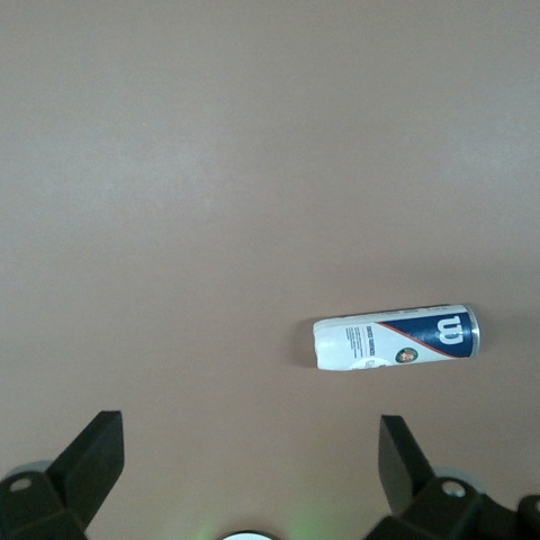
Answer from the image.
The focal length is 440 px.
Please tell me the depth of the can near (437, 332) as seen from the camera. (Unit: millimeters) 575 millimeters
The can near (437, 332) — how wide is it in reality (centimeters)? 7.2 centimeters
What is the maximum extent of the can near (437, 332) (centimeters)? 21.5 centimeters
